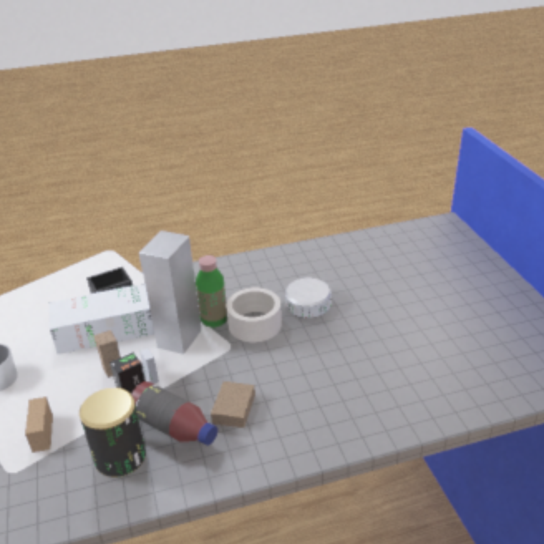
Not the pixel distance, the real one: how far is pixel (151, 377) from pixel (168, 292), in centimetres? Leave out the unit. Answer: 14.0
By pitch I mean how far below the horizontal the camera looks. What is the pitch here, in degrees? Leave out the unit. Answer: 35
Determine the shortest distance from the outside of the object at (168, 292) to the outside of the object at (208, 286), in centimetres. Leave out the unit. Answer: 1.3
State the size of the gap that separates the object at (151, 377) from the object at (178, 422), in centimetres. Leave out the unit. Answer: 3.6
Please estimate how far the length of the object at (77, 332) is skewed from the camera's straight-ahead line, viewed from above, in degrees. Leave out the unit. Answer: 75
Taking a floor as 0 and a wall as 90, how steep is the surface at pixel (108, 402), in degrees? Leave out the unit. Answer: 0
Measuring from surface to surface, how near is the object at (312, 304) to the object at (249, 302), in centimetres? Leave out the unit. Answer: 2.2
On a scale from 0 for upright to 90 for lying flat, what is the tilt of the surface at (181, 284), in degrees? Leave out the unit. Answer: 1
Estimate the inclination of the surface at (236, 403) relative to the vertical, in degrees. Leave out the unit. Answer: 89
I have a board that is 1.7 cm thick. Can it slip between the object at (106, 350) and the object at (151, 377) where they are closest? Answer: Yes.
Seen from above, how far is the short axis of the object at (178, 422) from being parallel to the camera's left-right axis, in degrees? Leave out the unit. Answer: 54
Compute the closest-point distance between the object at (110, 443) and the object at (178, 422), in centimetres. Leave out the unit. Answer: 2.0
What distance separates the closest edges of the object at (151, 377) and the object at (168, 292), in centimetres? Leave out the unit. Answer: 5.7
